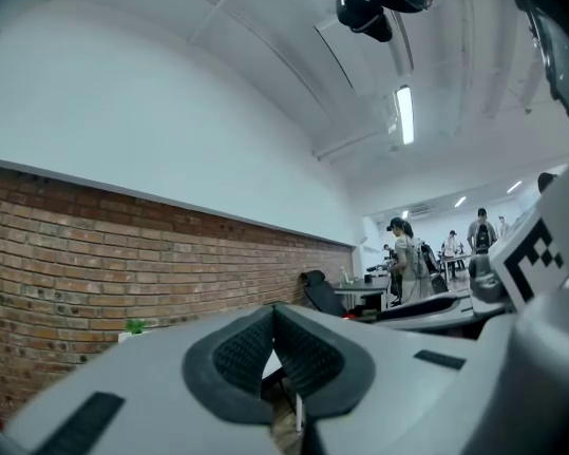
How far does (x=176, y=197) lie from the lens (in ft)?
2.282

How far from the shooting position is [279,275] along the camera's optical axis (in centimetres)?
141.3

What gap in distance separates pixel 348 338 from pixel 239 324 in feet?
0.182

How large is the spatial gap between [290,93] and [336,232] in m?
2.018

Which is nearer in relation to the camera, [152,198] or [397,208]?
[152,198]

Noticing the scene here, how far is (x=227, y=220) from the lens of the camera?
1.090 m

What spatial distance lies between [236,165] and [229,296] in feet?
2.995

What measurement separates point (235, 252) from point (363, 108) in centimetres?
251.4

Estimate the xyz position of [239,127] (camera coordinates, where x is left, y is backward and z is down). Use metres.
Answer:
(0.356, -1.140, -0.820)

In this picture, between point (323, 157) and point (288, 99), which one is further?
point (323, 157)

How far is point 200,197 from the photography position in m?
0.804

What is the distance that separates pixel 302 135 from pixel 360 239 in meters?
2.502

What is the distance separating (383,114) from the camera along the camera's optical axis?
1.822 metres

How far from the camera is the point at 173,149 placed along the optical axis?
70.1 cm

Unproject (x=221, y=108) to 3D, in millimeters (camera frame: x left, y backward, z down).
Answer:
(474, -1011, -932)

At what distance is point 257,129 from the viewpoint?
52.19 inches

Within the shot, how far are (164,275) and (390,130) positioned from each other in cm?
288.3

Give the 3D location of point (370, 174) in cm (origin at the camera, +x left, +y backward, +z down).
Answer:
(-196.3, -336.5, -120.2)

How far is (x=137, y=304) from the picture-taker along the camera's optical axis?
54.5 cm

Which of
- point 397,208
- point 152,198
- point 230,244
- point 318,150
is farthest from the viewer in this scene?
point 397,208

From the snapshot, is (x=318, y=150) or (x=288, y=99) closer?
(x=288, y=99)

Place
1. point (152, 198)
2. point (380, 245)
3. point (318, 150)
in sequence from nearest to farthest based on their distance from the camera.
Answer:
1. point (152, 198)
2. point (318, 150)
3. point (380, 245)

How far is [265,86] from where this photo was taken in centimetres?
148.0
